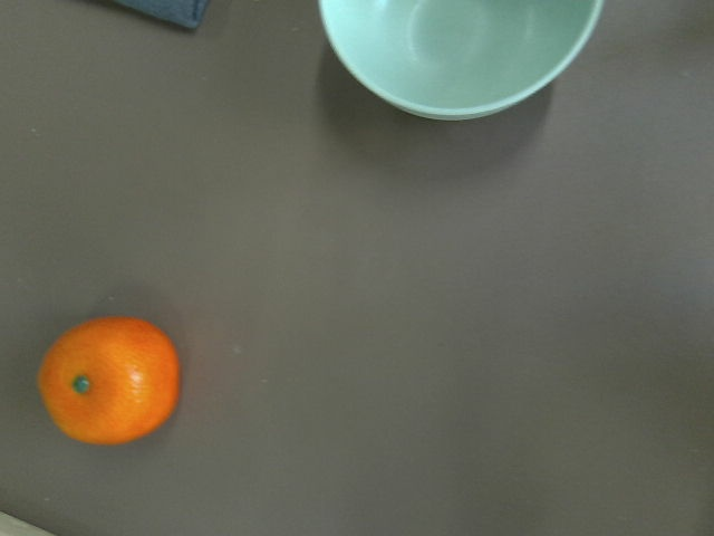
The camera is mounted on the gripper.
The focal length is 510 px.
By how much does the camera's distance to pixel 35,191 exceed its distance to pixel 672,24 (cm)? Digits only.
7
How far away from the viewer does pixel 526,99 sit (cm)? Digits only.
29
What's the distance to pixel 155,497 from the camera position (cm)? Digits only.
33
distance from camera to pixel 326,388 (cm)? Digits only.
31
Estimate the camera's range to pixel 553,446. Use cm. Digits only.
29
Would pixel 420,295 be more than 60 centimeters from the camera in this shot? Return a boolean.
false
